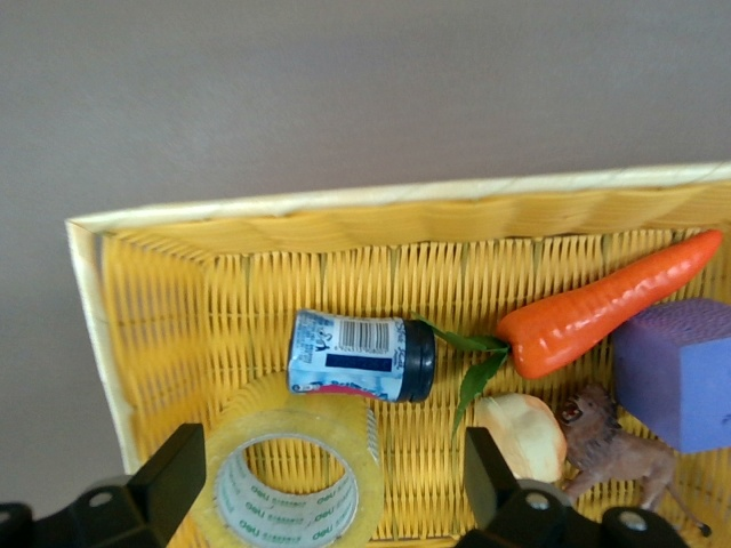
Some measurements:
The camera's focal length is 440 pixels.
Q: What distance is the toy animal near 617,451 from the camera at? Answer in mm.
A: 269 mm
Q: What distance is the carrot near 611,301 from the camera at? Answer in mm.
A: 249 mm
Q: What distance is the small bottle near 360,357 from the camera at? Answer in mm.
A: 236 mm
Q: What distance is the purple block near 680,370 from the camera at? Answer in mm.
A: 226 mm
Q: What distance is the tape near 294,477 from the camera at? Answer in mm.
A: 307 mm
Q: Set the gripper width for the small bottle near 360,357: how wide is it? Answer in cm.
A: 4.1 cm
